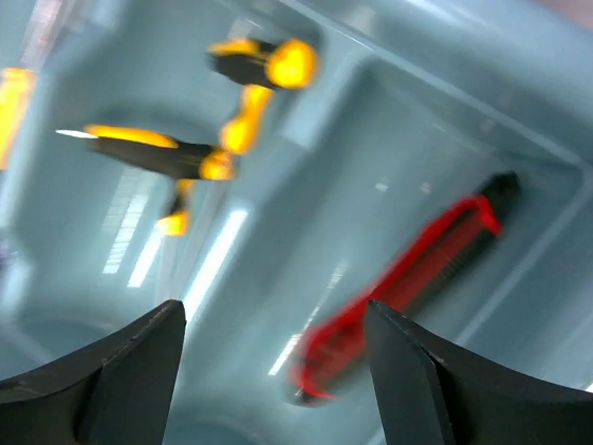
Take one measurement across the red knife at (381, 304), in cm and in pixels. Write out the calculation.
True span ≈ 16.8 cm
Edge pixels: (296, 388), (515, 175)
Apparent span = sqrt((515 - 296)^2 + (388 - 175)^2) = 305 px
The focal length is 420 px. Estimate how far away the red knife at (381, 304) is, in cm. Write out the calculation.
Depth = focal length * true span / apparent span = 420 * 16.8 / 305 = 23.1 cm
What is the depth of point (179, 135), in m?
0.26
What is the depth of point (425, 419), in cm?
8.8
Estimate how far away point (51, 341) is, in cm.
27.7
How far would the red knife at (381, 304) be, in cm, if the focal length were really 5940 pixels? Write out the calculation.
Depth = focal length * true span / apparent span = 5940 * 16.8 / 305 = 327.2 cm
